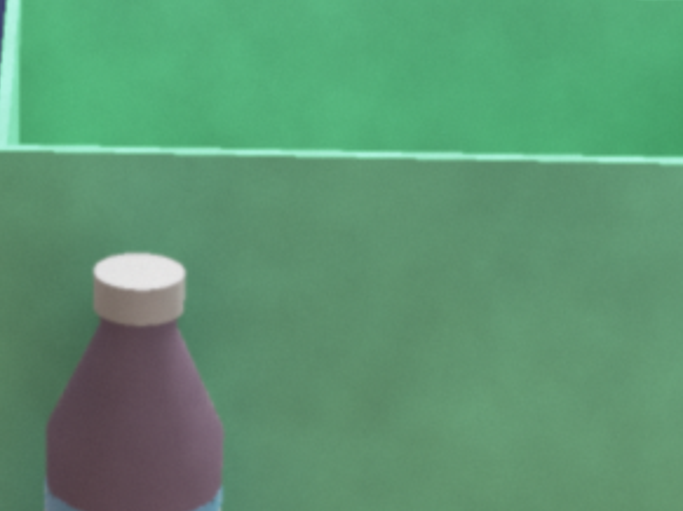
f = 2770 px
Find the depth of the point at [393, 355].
97.9 cm, roughly.
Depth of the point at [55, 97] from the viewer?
Around 113.7 cm.
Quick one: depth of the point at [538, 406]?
The camera is 99.1 cm from the point at [538, 406].
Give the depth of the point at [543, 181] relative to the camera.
Its depth is about 95.8 cm.
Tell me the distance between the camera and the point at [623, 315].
It's 98.0 cm away.
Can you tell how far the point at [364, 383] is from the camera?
I'd say 98.2 cm.
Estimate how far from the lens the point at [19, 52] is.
That's 112.9 cm.
